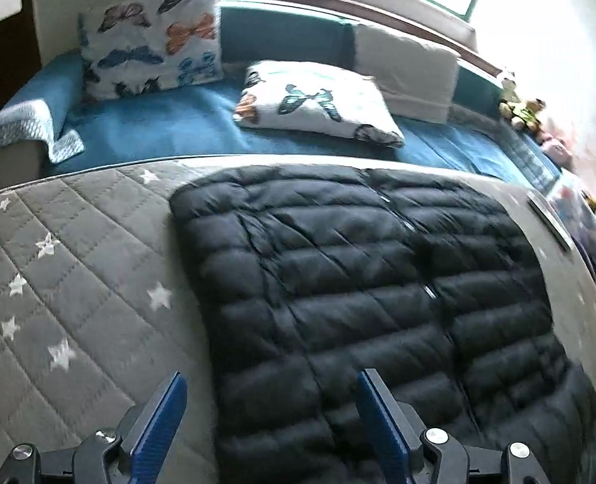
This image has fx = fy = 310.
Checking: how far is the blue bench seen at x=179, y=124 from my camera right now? The blue bench seen at x=179, y=124 lies at roughly 96.8 cm from the camera.
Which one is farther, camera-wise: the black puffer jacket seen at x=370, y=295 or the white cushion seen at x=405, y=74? Out of the black puffer jacket seen at x=370, y=295 and the white cushion seen at x=405, y=74, the one further from the camera is the white cushion.
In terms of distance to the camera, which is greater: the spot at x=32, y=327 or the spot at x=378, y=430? Comparing the spot at x=378, y=430 and the spot at x=32, y=327, the more distant object is the spot at x=32, y=327.
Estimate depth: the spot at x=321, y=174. The spot at x=321, y=174 appears at a camera distance of 38.2 cm.
